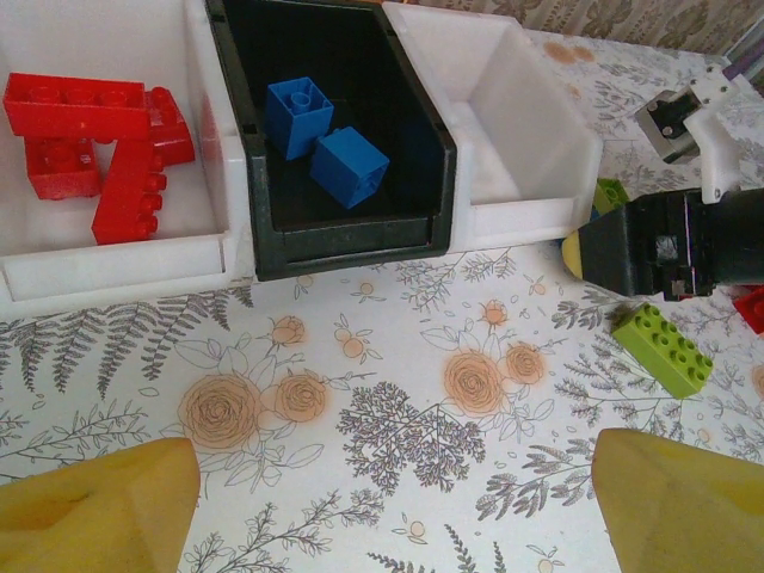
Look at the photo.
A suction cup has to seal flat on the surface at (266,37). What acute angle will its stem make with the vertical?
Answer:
82°
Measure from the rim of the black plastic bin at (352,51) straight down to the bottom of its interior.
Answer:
74 millimeters
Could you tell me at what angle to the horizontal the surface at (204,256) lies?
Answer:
46°
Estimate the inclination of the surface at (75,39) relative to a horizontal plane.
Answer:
84°
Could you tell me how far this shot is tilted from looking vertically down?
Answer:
34°
